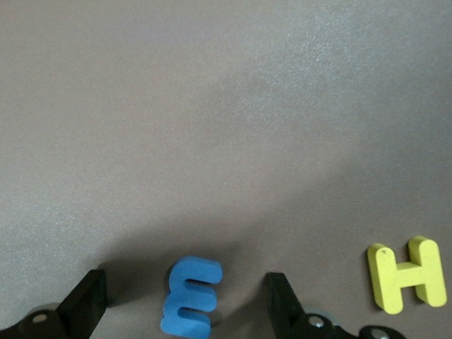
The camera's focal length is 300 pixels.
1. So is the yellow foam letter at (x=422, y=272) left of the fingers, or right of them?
right
